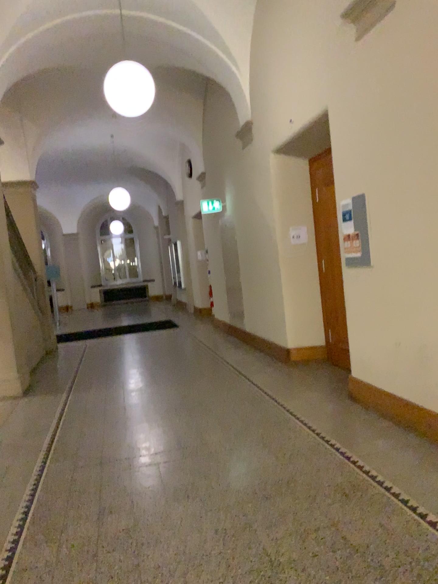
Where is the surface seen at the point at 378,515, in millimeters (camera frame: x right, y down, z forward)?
(836, 1196, 2518)

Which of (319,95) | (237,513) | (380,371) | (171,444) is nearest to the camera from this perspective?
(237,513)

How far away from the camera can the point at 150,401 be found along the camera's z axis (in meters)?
4.86

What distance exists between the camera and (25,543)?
2619 millimetres

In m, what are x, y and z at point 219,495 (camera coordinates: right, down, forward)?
(0.01, 1.26, 2.92)

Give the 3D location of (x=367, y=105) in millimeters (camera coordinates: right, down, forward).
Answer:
(1154, -1396, 3740)

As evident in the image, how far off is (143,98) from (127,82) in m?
0.22

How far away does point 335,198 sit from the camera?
4379 millimetres

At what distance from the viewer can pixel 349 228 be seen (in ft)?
13.7

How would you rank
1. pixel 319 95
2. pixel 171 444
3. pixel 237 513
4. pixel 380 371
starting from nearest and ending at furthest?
pixel 237 513
pixel 171 444
pixel 380 371
pixel 319 95

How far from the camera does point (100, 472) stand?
11.2 ft

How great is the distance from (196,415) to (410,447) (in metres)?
1.84

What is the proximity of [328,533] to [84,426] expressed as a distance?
2.60 m

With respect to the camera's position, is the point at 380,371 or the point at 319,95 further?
the point at 319,95

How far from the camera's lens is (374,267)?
3.95 metres

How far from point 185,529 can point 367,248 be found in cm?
260

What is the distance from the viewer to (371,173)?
12.4 ft

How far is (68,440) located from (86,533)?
152 centimetres

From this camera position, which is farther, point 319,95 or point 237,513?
point 319,95

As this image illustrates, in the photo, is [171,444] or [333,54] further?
[333,54]

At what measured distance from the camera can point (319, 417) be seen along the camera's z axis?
402 cm

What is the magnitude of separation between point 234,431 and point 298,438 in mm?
548

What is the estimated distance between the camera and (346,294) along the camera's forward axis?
4.49m
